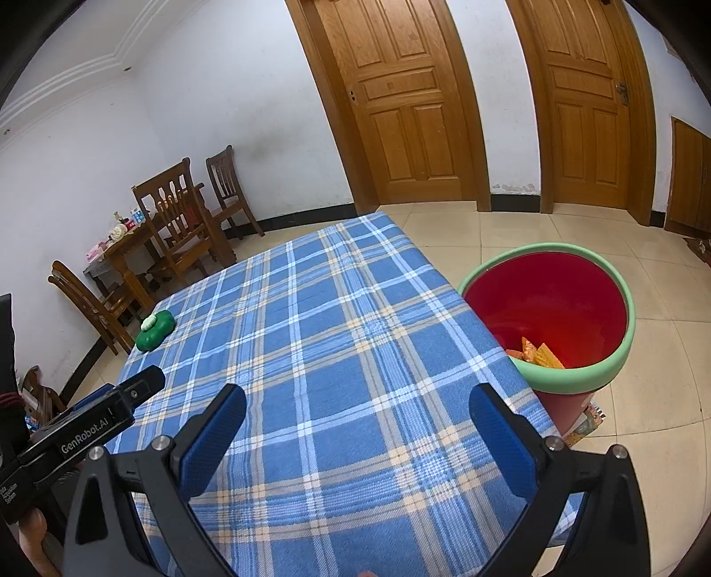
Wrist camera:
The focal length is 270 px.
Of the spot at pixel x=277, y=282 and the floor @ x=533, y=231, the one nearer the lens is the spot at pixel x=277, y=282.
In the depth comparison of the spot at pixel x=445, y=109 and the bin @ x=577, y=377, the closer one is the bin @ x=577, y=377.
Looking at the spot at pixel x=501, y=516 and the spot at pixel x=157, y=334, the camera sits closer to the spot at pixel x=501, y=516.
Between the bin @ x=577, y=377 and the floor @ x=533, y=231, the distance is one thousand four hundred seventy-six millimetres.
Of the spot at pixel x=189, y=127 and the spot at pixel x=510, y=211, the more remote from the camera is the spot at pixel x=189, y=127.
